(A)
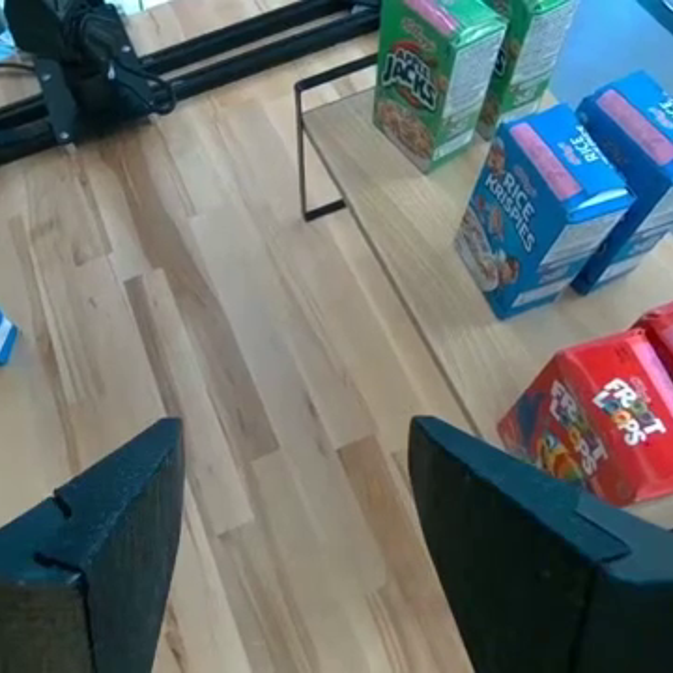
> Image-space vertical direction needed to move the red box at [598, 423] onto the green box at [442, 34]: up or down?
Up
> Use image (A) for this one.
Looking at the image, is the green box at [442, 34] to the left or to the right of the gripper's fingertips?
Right
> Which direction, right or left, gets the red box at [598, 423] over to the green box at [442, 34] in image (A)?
Left
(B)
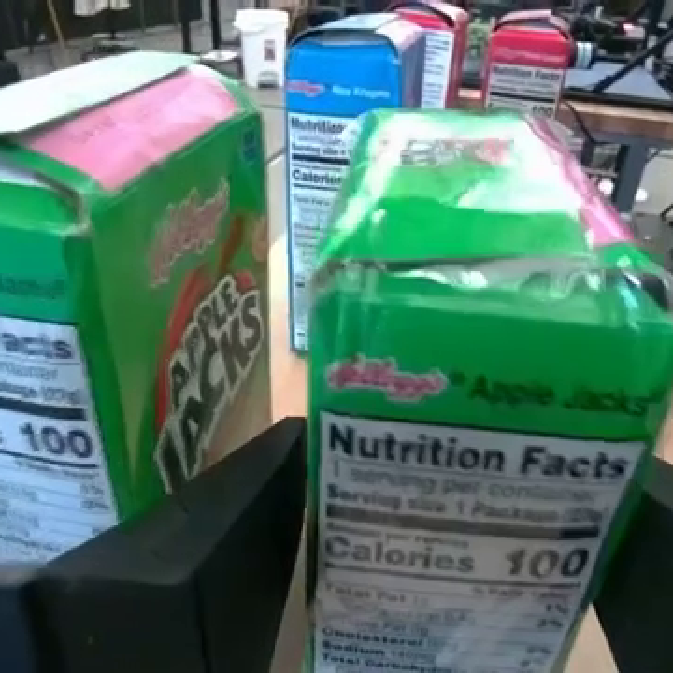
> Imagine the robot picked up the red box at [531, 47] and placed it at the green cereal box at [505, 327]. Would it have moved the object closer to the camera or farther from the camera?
Closer
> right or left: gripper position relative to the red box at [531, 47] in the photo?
Left
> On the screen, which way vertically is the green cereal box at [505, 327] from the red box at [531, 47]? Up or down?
Down
